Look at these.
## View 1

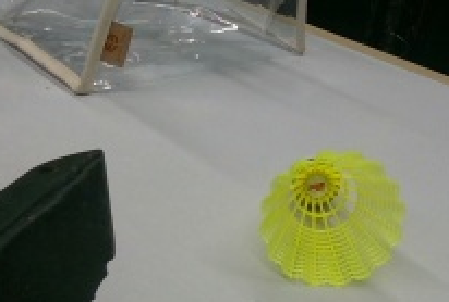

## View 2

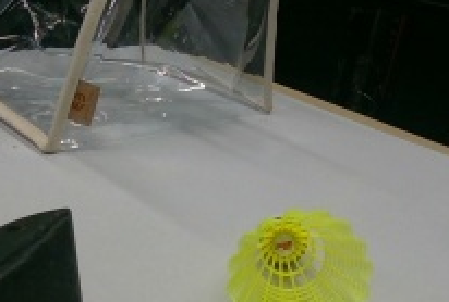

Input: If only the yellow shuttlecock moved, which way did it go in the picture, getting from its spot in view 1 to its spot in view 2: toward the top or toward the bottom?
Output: toward the bottom
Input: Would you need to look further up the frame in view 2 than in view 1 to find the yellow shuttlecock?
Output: no
